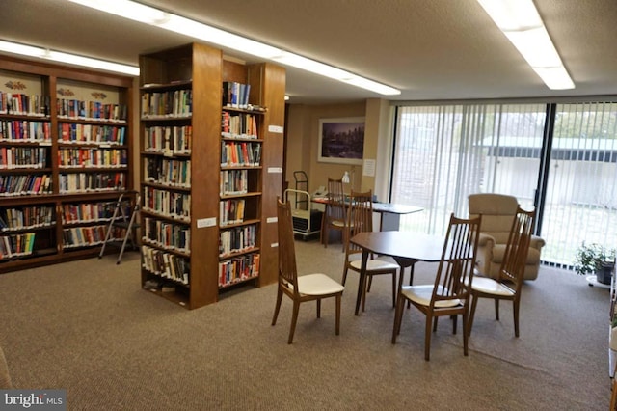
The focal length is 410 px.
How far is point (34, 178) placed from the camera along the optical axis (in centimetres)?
493

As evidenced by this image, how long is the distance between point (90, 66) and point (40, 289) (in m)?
2.54

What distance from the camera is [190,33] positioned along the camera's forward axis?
3.18 m

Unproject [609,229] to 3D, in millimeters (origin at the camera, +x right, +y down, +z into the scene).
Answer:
(4021, 315, 5449)

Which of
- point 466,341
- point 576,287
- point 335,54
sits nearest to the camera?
point 466,341

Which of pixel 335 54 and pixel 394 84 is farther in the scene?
pixel 394 84

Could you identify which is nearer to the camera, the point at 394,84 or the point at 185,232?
the point at 185,232

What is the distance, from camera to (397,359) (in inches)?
121

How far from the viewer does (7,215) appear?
15.6 ft

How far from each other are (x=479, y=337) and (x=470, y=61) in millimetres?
2485

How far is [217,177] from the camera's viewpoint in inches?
152

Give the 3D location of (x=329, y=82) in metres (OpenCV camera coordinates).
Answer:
(0.27, -1.62, 5.39)

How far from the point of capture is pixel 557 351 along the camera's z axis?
10.8 feet

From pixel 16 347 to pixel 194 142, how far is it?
80.9 inches

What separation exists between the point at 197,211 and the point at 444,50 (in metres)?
2.58

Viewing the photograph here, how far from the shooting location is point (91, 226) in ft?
18.1

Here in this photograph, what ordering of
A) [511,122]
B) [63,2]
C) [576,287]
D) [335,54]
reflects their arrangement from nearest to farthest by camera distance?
[63,2]
[335,54]
[576,287]
[511,122]

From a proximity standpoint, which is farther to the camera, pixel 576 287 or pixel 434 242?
pixel 576 287

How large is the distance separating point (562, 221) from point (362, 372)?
14.6 ft

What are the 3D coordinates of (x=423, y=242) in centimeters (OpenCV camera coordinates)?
(109, 35, 386)

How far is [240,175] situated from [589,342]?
3.51 m

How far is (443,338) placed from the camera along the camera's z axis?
137 inches

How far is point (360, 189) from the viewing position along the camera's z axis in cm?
753
